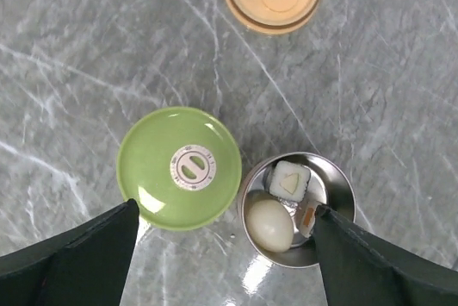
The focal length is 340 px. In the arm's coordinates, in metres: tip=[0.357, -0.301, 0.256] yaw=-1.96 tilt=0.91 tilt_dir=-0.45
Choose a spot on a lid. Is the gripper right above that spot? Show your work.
Lid: at (180, 165)
Going straight down, the gripper lands at: (220, 196)
Gap right in the picture: about -0.038 m
Gap up in the picture: about 0.029 m
Picture right, in the arm's axes = (cos(yaw), sin(yaw)) = (cos(-1.96), sin(-1.96)) = (-0.379, -0.925)
Picture up, in the arm's axes = (-sin(yaw), cos(yaw)) = (0.925, -0.379)
Move = gap right * picture right + gap up * picture up = -0.038 * (-0.379, -0.925) + 0.029 * (0.925, -0.379) = (0.041, 0.024) m
Target = tip + move = (0.357, -0.301) + (0.041, 0.024) = (0.398, -0.277) m
Distance to move = sqrt(0.041^2 + 0.024^2) = 0.048 m
Lined up (within 0.02 m)? 0.048 >= 0.02, so no
